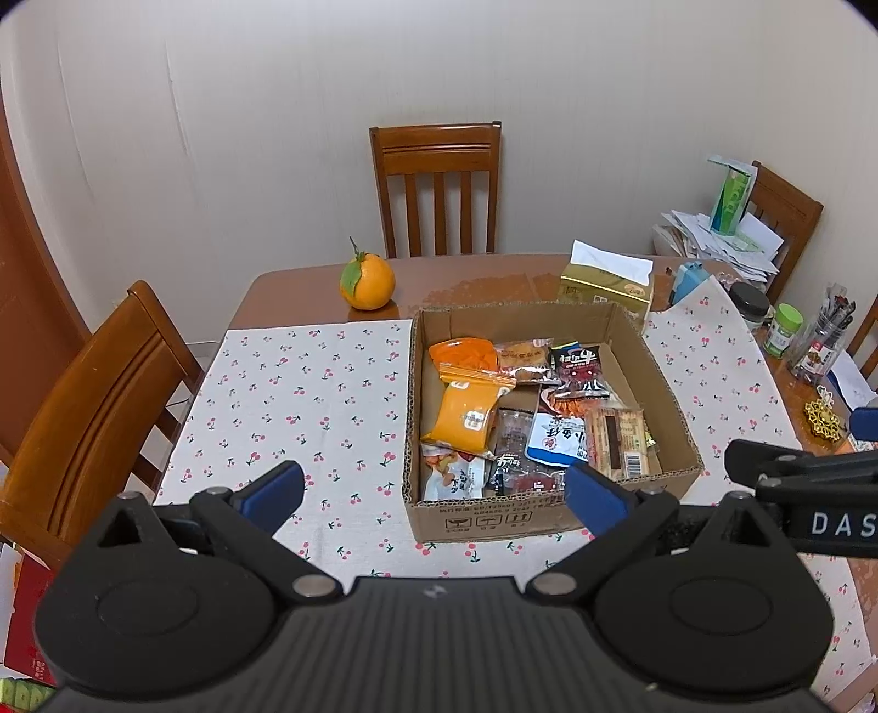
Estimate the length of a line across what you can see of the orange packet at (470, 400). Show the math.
Real span ≈ 7.7 cm
Opposite edges: (458, 450), (478, 370)
Span in the image = √((478 − 458)² + (450 − 370)²) = 82 px
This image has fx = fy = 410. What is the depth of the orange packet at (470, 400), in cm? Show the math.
Distance = focal length × real span / span in the image = 410 × 7.7 / 82 = 38.5 cm
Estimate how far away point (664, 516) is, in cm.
7.8
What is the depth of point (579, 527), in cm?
33.4
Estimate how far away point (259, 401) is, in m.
0.470
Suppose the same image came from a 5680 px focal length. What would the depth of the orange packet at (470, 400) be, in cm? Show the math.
Distance = focal length × real span / span in the image = 5680 × 7.7 / 82 = 533.4 cm
